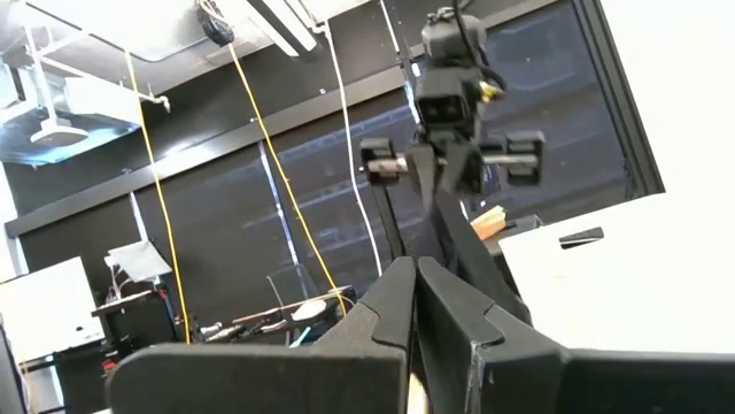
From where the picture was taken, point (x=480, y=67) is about 0.38 metres away.
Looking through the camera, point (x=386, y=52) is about 3.07 metres away.
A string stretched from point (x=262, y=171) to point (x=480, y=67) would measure 3.01 metres.
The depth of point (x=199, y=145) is 3.25 metres.
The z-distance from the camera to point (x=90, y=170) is 3.33 metres.
